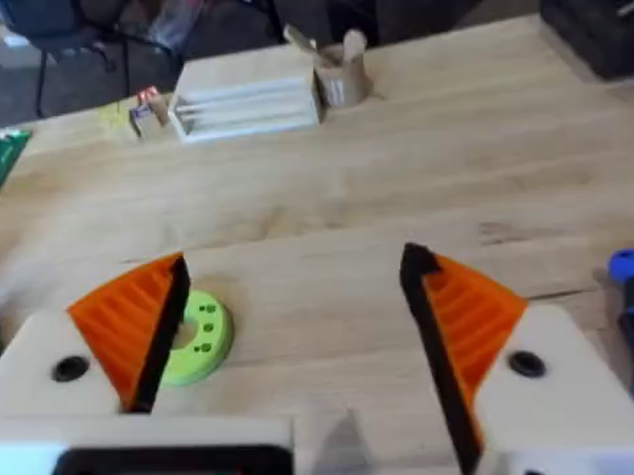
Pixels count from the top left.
The distance between the lens and the point at (x=54, y=60) is 2.823 metres.
The point at (x=386, y=24) is at a depth of 2.494 metres.
The point at (x=288, y=221) sits 0.521 metres from the camera.
